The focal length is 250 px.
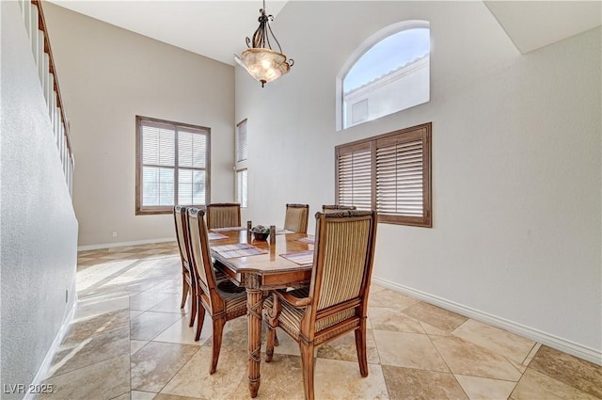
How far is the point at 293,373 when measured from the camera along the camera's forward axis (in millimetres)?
1695

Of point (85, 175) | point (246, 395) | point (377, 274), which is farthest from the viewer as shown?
point (85, 175)

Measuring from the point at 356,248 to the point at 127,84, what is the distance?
22.7 feet

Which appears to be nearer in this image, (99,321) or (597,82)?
(597,82)

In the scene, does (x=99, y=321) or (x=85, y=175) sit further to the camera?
(x=85, y=175)

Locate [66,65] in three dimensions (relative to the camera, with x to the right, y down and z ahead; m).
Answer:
(-4.87, -2.79, 5.20)

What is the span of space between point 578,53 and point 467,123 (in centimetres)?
81

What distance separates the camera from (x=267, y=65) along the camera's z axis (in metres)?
2.37

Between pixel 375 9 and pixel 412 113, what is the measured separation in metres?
1.57

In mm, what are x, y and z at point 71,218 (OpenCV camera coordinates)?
(-2273, 186, 2479)

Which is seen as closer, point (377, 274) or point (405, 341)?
point (405, 341)

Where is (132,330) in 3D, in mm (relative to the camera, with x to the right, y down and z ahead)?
(-1506, 1166, 2236)

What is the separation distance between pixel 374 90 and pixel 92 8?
6.09 m

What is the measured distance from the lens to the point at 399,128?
3045 millimetres

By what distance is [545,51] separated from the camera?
6.59 ft

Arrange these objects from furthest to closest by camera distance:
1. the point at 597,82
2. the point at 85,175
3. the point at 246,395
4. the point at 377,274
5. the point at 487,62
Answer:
the point at 85,175 → the point at 377,274 → the point at 487,62 → the point at 597,82 → the point at 246,395

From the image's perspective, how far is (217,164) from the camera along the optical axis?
286 inches

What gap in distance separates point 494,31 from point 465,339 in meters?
2.72

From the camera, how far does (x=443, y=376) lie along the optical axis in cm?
165

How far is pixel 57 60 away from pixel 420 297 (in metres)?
7.79

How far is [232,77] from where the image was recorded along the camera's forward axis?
7414mm

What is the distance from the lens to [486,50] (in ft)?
7.66

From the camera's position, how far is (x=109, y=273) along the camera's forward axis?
3848 millimetres
